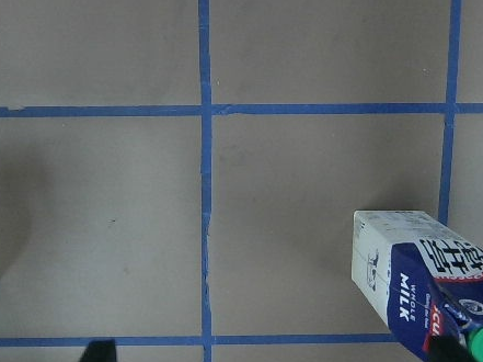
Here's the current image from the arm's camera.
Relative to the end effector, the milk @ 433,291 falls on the right.
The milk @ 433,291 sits 0.348 meters from the camera.
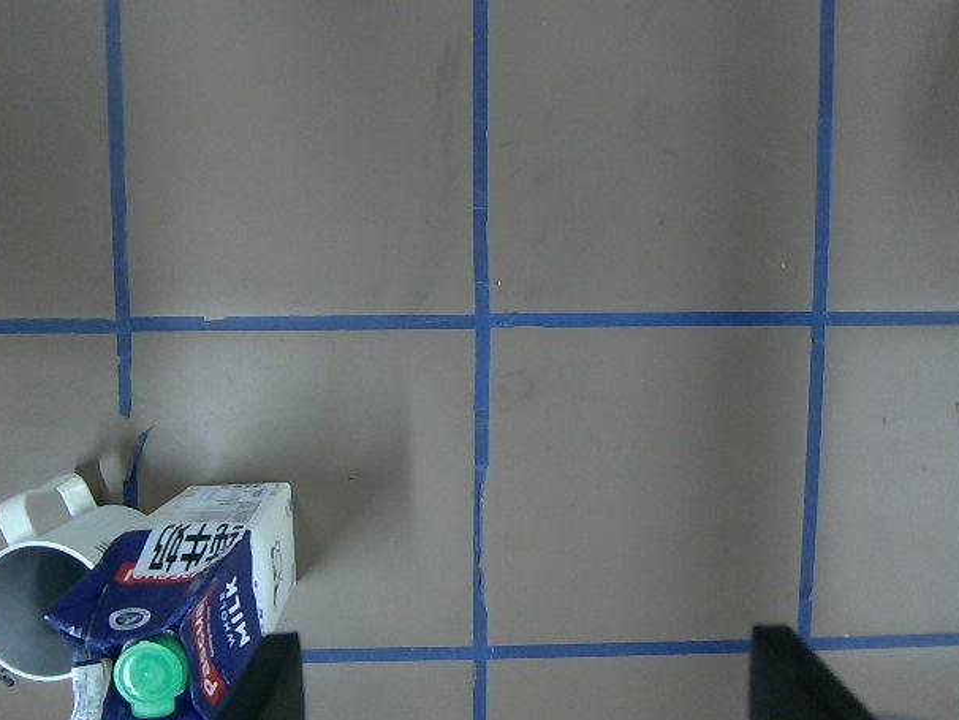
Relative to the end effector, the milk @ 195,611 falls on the left.
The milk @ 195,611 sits 0.339 meters from the camera.
